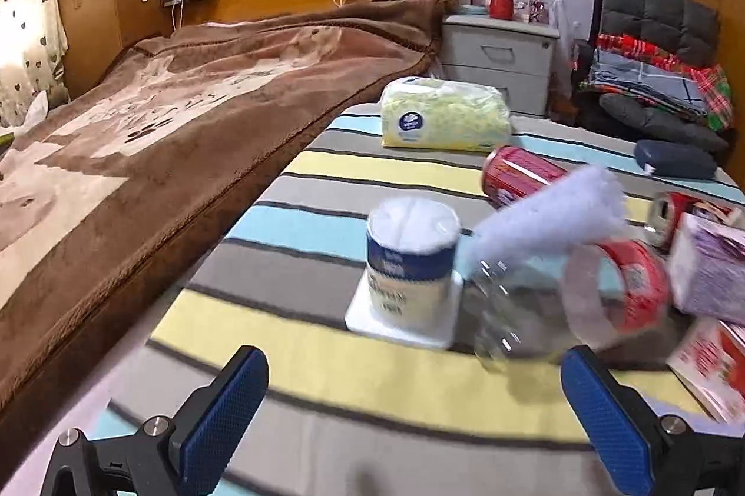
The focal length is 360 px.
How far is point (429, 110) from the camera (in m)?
0.336
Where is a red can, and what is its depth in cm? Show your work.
Position in the image: (513, 173)
Endpoints: (481, 187), (542, 157)
Span in the image = √((542 − 481)² + (187 − 157)²) = 68 px
Physical span ≈ 5.3 cm
Distance from the camera = focal length × physical span / span in the image = 360 × 5.3 / 68 = 28.1 cm
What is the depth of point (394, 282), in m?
0.174
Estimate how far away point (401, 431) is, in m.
0.151
